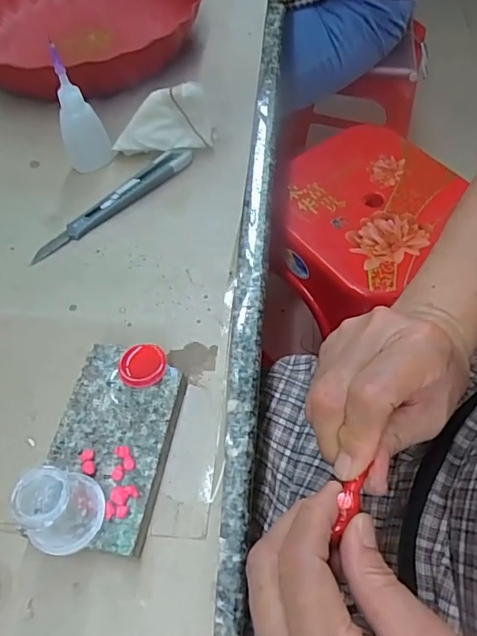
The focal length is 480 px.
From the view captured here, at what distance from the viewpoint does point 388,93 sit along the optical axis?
1065 mm

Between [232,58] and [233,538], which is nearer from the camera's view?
[233,538]

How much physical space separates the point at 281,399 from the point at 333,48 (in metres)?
0.72

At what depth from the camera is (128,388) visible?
281 mm

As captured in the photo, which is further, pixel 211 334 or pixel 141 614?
pixel 211 334

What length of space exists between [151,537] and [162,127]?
1.002ft

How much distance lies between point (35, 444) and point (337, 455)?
0.583 feet

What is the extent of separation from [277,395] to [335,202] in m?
0.40

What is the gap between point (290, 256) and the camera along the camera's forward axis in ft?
2.34

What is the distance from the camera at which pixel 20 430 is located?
289mm

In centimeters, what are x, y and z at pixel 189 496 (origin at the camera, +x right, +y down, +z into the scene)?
(-2.7, 9.9, 26.4)

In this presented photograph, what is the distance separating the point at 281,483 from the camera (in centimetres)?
39.5

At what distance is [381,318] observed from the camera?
0.749 feet

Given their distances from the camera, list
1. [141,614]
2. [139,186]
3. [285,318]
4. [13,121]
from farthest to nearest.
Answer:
[285,318] > [13,121] > [139,186] > [141,614]

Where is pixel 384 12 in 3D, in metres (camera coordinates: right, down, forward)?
(0.266, -0.557, 0.893)

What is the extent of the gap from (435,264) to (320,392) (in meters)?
0.14

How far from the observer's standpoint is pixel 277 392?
0.44 meters

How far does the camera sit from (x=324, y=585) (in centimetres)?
16.4

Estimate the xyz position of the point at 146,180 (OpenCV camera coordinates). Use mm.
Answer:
(-73, -109, 389)

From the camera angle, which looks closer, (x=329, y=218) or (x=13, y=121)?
(x=13, y=121)

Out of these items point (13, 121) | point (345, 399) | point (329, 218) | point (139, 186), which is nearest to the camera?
point (345, 399)

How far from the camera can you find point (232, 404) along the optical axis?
295mm

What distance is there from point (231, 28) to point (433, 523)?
0.50 m
